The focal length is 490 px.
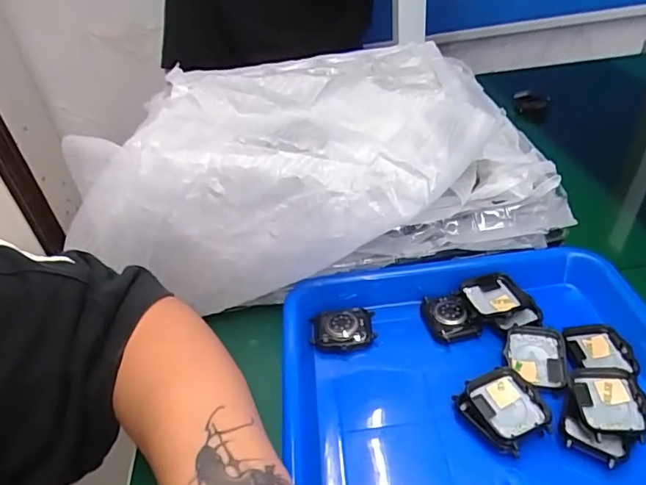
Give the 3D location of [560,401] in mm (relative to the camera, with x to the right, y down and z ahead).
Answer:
(149, 99, 306)

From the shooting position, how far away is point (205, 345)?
28.7cm

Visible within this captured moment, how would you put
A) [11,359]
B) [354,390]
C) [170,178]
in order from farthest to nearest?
[354,390]
[170,178]
[11,359]

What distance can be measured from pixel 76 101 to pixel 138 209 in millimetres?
1112

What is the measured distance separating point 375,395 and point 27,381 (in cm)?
27.6

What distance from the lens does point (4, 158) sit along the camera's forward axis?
111.2 centimetres

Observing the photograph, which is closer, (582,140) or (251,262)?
(251,262)

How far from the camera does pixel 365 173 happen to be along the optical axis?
34.3 cm

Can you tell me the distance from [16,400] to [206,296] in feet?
0.48

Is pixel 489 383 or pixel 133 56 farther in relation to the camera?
pixel 133 56

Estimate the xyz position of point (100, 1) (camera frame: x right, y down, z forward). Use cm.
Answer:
(-52.9, -57.1, 116.4)

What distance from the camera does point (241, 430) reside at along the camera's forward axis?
0.740 ft

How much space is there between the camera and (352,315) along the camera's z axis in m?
0.37

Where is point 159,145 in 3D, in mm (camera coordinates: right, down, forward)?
(-117, -69, 350)

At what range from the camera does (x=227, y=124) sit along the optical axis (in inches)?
14.41

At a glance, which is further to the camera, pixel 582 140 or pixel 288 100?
pixel 582 140

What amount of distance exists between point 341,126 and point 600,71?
2.261 ft

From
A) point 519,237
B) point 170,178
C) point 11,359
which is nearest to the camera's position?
point 11,359

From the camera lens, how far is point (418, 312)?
0.39 meters

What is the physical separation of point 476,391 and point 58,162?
50.25 inches

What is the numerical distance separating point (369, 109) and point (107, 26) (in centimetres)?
106.4

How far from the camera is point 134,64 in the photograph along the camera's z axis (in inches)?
47.75

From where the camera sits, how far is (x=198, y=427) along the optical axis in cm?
22.2
